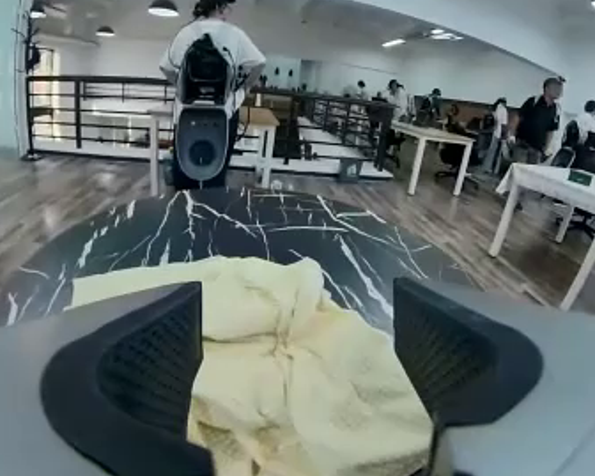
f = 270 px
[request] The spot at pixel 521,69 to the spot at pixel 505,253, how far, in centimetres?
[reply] 495.3cm.
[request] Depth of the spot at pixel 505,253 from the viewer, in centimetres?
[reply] 211.5cm.
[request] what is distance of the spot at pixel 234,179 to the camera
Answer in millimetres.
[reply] 2987mm.
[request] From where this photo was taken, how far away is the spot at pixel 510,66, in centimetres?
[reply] 406.8cm.
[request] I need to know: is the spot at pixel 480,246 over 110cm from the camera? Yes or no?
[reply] Yes.
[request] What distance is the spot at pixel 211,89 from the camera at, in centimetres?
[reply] 143.5cm.
